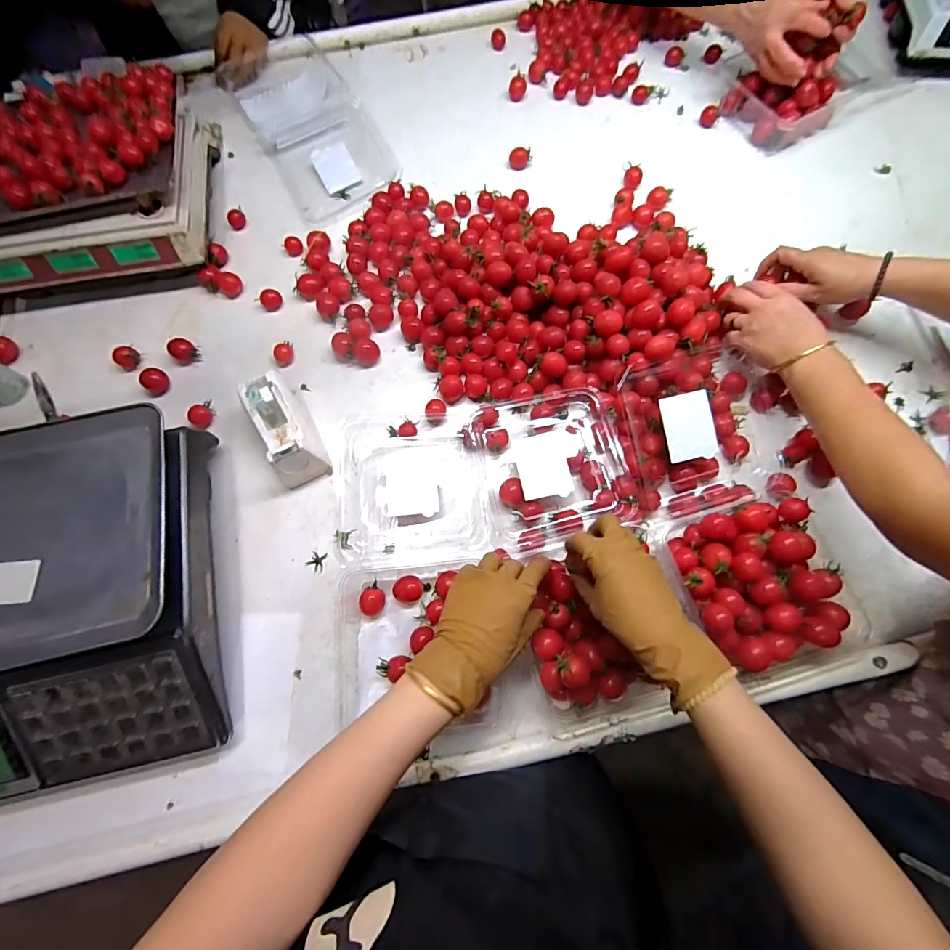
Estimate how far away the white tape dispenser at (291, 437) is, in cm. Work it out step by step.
Edges: (260, 375), (310, 482)
True span ≈ 14.6 cm
Apparent span = √((310 - 260)² + (482 - 375)²) = 118 px
Focal length ≈ 440 px
Depth = focal length × true span / apparent span = 440 × 14.6 / 118 = 54.4 cm
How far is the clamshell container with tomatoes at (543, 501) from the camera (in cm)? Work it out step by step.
Edges: (531, 398), (622, 697)
True span ≈ 35.6 cm
Apparent span = √((622 - 531)² + (697 - 398)²) = 313 px
Depth = focal length × true span / apparent span = 440 × 35.6 / 313 = 50.0 cm
